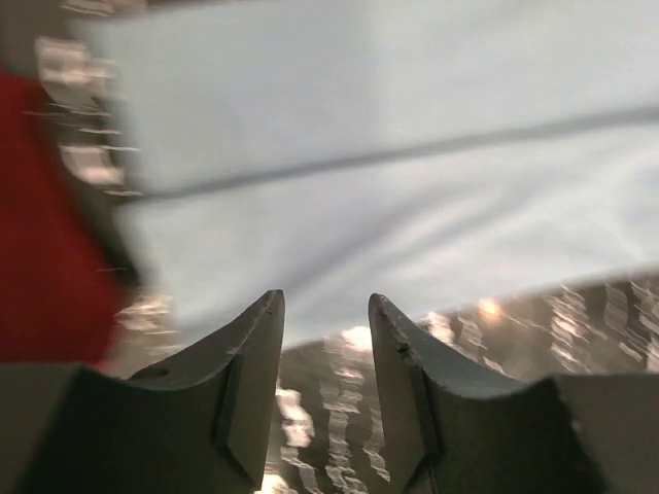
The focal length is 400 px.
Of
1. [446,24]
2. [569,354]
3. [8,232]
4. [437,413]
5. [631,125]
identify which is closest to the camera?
[437,413]

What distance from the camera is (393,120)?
26.4 centimetres

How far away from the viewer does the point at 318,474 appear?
1.057ft

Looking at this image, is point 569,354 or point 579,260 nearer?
point 579,260

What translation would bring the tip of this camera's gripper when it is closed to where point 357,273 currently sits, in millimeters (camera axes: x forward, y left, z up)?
(136, -21, 3)

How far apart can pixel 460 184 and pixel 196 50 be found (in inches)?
7.54

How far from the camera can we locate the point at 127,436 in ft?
0.14

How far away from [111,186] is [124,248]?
0.125 ft

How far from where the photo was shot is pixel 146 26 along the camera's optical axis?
220mm

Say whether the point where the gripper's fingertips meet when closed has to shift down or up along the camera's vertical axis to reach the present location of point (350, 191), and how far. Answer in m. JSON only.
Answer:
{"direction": "up", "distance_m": 0.059}

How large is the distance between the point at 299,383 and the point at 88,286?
0.513ft

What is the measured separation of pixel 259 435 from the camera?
10.1cm

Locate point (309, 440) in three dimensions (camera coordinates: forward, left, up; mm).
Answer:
(312, 17, -149)

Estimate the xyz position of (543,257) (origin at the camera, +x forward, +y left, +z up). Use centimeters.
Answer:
(31.4, -16.7, -0.6)

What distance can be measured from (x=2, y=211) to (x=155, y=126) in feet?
0.29

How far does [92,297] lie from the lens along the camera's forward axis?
219 mm

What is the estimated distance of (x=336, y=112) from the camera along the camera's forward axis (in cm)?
25.5

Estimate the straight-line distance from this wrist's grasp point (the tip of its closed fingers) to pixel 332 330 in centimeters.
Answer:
14.8

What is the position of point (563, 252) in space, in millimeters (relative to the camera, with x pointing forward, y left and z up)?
(316, -185, -2)

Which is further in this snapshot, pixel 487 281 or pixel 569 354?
pixel 569 354

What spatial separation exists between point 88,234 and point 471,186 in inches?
9.99

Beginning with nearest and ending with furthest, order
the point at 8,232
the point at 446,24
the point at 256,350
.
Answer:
1. the point at 256,350
2. the point at 8,232
3. the point at 446,24

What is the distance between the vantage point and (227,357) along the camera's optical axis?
0.276 ft

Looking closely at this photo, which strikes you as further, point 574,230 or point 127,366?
point 574,230

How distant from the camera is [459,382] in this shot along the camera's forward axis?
0.07 meters

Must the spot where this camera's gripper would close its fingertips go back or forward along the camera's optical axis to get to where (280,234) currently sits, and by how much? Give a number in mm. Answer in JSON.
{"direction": "forward", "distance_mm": 116}
